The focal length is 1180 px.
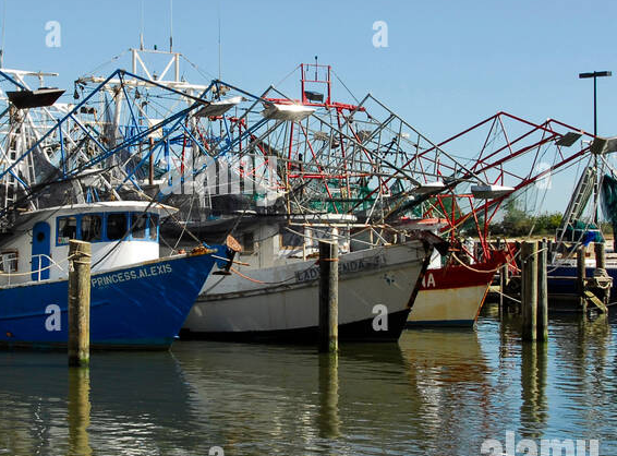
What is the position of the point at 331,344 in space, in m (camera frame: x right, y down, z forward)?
(0.61, 3.06, 31.25)

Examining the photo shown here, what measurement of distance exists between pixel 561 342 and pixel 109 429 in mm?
23072

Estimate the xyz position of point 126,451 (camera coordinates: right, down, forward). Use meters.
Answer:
(-2.76, 3.39, 17.78)

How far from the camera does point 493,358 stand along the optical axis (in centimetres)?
3388

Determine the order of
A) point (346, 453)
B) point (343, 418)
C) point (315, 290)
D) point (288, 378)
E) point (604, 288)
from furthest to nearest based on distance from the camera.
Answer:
point (604, 288) > point (315, 290) > point (288, 378) > point (343, 418) > point (346, 453)

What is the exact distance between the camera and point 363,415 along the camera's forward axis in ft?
72.6

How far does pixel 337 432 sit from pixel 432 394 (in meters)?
5.75

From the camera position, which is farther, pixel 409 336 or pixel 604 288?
pixel 604 288

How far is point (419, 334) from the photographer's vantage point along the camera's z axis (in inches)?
1617

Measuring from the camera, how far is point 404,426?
20.9 m

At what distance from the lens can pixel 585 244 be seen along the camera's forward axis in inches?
2505

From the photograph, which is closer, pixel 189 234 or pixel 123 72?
pixel 123 72

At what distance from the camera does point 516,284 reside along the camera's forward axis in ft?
184

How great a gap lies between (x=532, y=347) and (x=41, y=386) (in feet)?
56.9

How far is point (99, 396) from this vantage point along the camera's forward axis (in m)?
23.3

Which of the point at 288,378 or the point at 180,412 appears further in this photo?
the point at 288,378

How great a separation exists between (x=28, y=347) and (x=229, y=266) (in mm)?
7338

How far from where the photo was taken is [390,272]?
3636 centimetres

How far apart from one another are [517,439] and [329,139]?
2342cm

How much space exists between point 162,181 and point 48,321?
7.86 m

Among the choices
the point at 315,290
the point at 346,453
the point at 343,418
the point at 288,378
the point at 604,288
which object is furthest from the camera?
the point at 604,288

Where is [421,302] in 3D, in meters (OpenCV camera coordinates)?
(4.02, 2.68, 42.72)

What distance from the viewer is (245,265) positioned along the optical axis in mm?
37769
